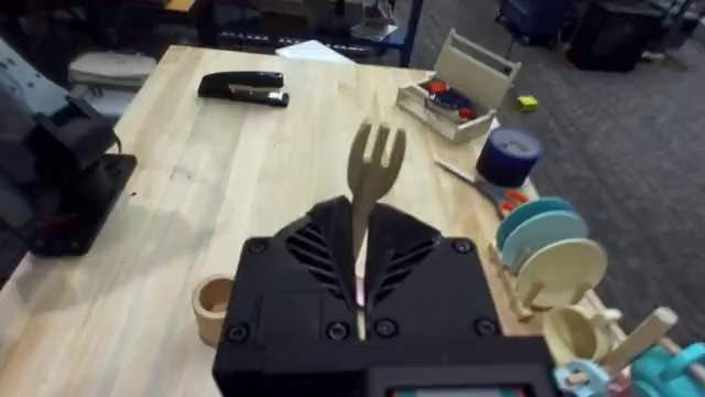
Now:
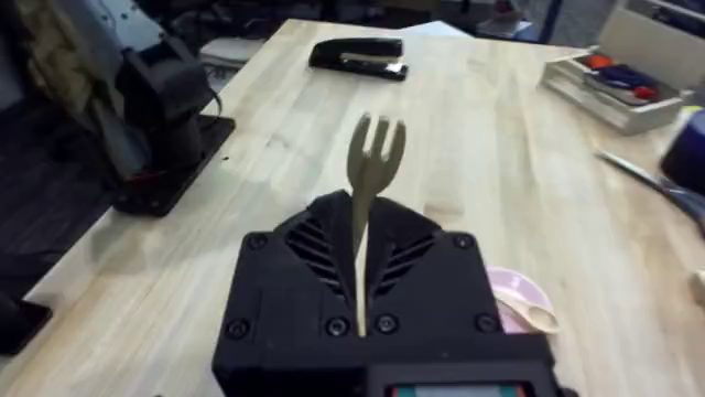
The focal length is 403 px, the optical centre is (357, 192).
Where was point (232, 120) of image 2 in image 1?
[133, 157]
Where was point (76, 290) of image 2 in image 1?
[15, 330]
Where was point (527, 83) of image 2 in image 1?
[385, 104]
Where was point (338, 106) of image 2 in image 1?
[231, 135]
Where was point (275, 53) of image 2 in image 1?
[164, 83]
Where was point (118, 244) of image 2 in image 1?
[46, 284]
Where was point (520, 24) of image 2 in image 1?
[389, 28]
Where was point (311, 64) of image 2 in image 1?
[200, 94]
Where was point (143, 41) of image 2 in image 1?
[51, 104]
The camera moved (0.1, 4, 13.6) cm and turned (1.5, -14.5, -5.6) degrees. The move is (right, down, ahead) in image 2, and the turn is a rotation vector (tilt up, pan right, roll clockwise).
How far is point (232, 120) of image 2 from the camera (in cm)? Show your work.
Match in image 1: (133, 157)
Lens distortion: small
With the camera's turn undone = (133, 157) rotated by (-1.5, 14.5, 5.6) degrees = (256, 156)
Shift in y = 156 − 120 = 36 px
Pixels from centre = 156 − 192 = -36 px
Depth = (focal length × move down − pixels from centre × move ahead) / shift = (403 × 4 − (-36) × 13.6) / 36 = (1612 − (-489.6)) / 36 = 2101.6 / 36 = 58.4 cm
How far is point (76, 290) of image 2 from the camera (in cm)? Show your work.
Match in image 1: (15, 330)
Lens distortion: small
With the camera's turn undone = (15, 330) rotated by (-1.5, 14.5, 5.6) degrees = (150, 295)
Shift in x = 150 − 76 = 74 px
Pixels from centre = 150 − 357 = -207 px
Depth = (focal length × move right − pixels from centre × move ahead) / shift = (403 × 0.1 − (-207) × 13.6) / 74 = (40.3 − (-2815.2)) / 74 = 2855.5 / 74 = 38.6 cm
